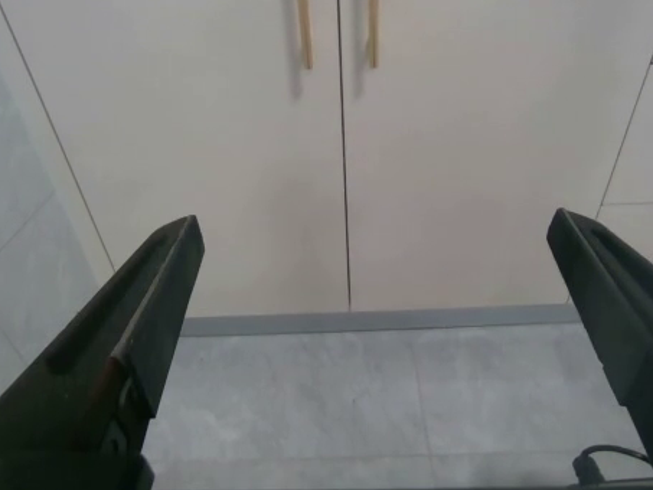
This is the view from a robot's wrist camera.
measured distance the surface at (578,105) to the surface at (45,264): 0.806 m
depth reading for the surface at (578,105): 0.640 m
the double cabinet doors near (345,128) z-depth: 0.667 m
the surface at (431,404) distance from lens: 0.875 m
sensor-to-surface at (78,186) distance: 0.732 m
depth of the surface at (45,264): 0.707 m
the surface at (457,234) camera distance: 0.789 m
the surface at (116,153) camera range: 0.695 m
